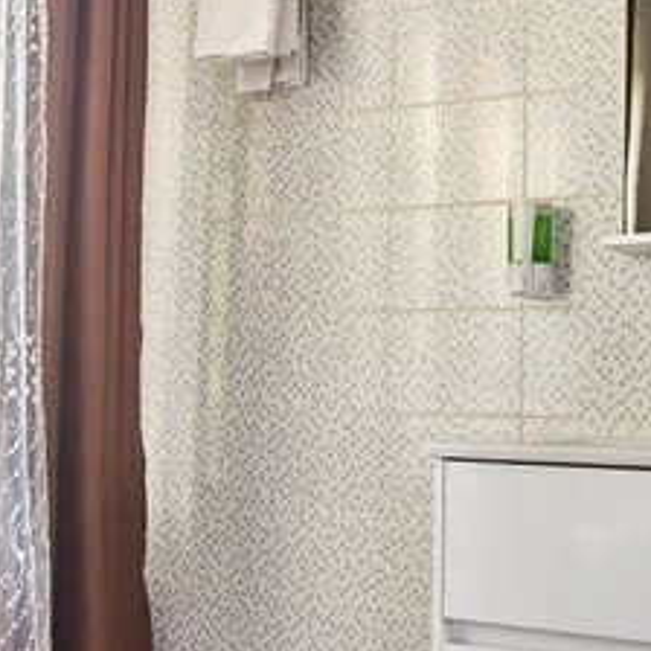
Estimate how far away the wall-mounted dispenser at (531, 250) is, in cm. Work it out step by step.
Edges: (532, 201), (531, 299)
True size: about 18.0 cm
Apparent size = sqrt((532 - 531)^2 + (299 - 201)^2) = 98 px
Focal length: about 1310 px
Depth = focal length * true size / apparent size = 1310 * 18.0 / 98 = 240.6 cm
